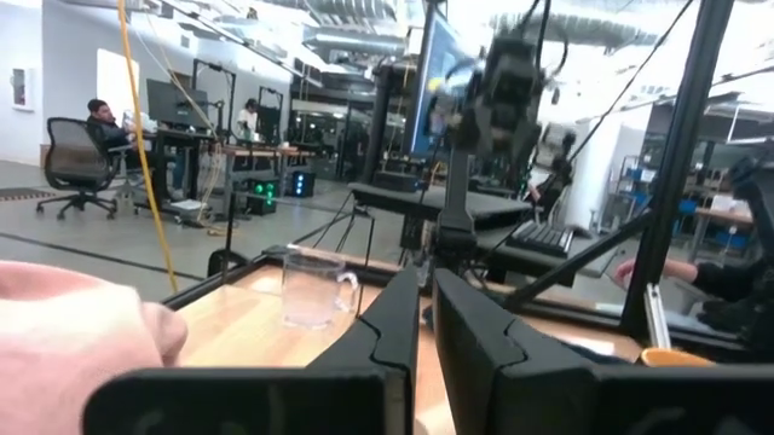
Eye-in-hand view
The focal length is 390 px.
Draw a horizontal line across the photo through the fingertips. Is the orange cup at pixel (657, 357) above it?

no

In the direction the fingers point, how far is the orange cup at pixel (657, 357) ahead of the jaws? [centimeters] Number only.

23.4

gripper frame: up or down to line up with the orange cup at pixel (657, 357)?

down

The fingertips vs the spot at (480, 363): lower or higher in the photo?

higher

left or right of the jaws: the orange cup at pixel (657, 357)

right

